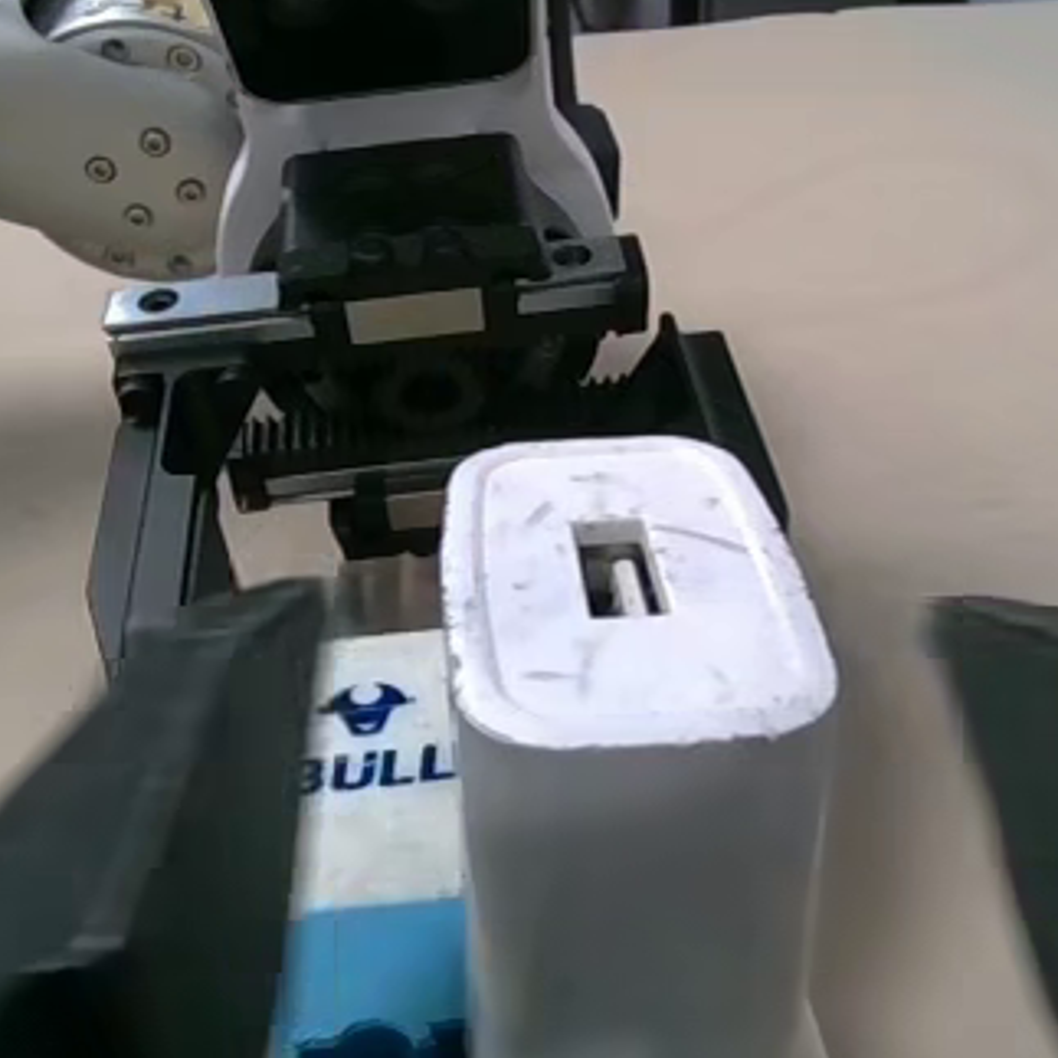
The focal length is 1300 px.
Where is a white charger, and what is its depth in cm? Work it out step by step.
Location: (643, 666)
Opposite edges: (465, 846), (821, 824)
Size in pixels = √((821 − 465)² + (846 − 824)²) = 357 px
Real size ≈ 2.3 cm
Depth = focal length × real size ÷ size in pixels = 1300 × 2.3 ÷ 357 = 8.4 cm
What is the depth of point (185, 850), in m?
0.072
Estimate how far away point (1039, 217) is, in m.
0.402
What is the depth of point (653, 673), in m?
0.083
